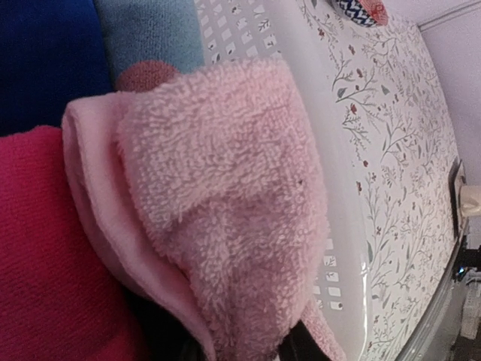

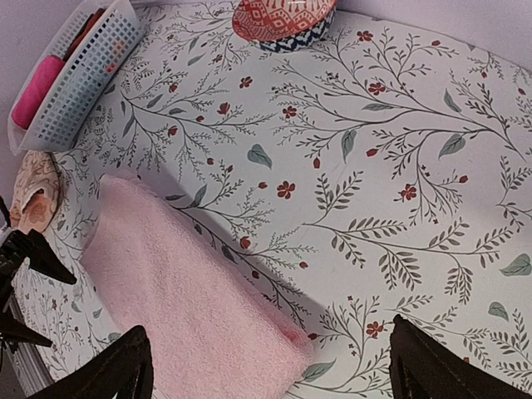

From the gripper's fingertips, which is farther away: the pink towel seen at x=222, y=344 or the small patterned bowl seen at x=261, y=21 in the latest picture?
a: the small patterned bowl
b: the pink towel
a
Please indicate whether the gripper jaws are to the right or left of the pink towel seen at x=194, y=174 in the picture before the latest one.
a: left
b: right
b
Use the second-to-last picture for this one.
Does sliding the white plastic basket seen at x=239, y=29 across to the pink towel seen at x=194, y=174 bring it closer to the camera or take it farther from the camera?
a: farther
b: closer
b
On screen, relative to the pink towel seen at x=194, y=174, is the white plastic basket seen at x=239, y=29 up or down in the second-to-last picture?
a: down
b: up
b
